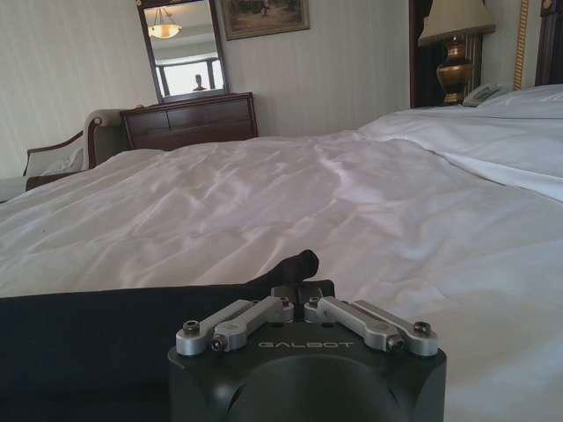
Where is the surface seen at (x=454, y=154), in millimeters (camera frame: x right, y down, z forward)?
(355, -121, 688)

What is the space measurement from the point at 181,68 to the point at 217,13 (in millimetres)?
599

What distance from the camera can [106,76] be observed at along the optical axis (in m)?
3.308

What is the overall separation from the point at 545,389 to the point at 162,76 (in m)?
3.638

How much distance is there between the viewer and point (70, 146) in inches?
131.02

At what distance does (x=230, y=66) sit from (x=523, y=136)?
3152 millimetres

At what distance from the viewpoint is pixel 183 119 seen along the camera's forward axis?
2.998m

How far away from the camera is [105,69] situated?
3291 millimetres

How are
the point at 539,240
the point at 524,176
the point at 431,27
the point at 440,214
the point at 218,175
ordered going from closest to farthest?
the point at 539,240 < the point at 440,214 < the point at 524,176 < the point at 218,175 < the point at 431,27

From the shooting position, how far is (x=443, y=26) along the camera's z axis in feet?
6.667

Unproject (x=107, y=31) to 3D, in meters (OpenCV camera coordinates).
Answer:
(-1.589, -1.716, 3.191)

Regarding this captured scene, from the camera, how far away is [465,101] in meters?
1.983

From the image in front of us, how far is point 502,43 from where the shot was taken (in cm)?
203.0

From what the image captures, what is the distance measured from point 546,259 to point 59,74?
158.95 inches

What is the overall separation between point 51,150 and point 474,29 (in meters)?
3.667

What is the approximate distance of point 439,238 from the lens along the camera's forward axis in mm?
383

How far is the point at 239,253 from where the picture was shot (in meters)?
0.421

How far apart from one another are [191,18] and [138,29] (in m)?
0.512

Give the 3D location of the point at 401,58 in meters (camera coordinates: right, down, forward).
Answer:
(1.208, -1.523, 3.337)

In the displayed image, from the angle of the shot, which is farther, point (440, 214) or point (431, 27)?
point (431, 27)

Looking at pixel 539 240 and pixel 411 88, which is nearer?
pixel 539 240

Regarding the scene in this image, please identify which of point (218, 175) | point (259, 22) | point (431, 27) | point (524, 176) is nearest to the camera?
point (524, 176)

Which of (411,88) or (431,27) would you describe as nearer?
(431,27)
